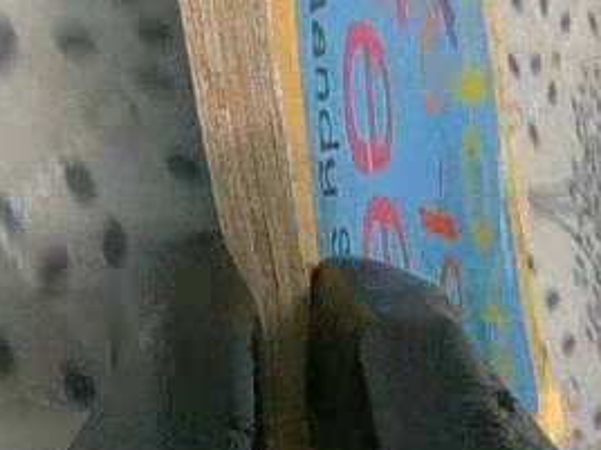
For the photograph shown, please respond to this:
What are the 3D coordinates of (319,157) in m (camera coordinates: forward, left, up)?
(0.110, -0.002, 0.008)

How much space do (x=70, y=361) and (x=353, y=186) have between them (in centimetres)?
4.8

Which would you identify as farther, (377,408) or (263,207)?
(263,207)

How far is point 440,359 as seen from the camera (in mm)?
75

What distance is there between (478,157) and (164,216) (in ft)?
0.299

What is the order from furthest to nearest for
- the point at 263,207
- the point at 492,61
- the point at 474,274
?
the point at 492,61, the point at 474,274, the point at 263,207

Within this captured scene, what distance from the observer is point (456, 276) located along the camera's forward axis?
0.589 feet

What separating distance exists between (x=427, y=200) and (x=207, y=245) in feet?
0.241

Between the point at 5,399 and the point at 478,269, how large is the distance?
0.357ft

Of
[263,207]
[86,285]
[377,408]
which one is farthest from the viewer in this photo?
[86,285]

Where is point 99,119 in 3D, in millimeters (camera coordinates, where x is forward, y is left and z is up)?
(136, 30, 16)

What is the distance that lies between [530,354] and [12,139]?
0.165 m

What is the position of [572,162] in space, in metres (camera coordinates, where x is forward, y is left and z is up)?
(0.280, -0.081, 0.019)

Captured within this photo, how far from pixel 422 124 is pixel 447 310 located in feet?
0.274

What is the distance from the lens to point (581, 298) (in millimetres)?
284

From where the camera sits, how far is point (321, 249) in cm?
10.6

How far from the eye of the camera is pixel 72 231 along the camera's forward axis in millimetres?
131

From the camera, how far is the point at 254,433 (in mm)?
68

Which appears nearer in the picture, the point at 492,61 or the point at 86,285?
the point at 86,285

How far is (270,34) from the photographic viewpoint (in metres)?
0.099

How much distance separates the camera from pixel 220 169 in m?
0.101

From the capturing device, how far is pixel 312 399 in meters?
0.092

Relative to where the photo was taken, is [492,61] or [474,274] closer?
[474,274]
